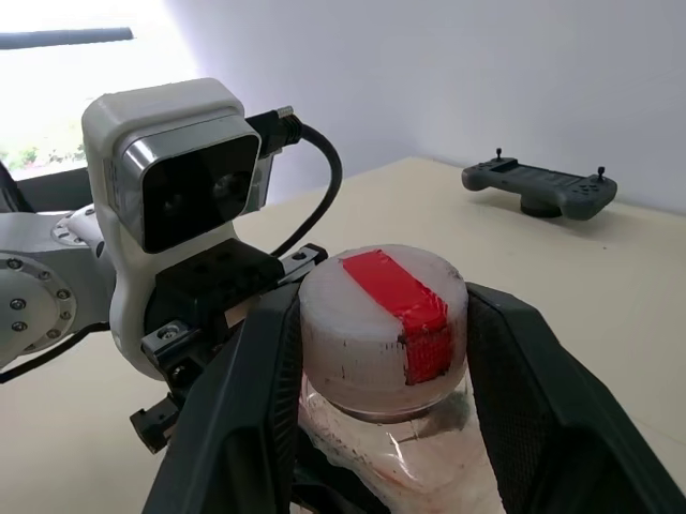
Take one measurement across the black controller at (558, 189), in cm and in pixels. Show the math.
Real size ≈ 19.7 cm
Edge pixels: (462, 173), (612, 199)
Size in the image = √((612 - 462)² + (199 - 173)²) = 152 px
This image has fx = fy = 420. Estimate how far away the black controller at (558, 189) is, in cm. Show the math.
Distance = focal length · real size / size in the image = 420 · 19.7 / 152 = 54.4 cm
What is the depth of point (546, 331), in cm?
7.2
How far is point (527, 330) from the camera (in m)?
0.07
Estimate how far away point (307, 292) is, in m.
0.09
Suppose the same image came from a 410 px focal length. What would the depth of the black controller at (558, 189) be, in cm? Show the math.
Distance = focal length · real size / size in the image = 410 · 19.7 / 152 = 53.1 cm
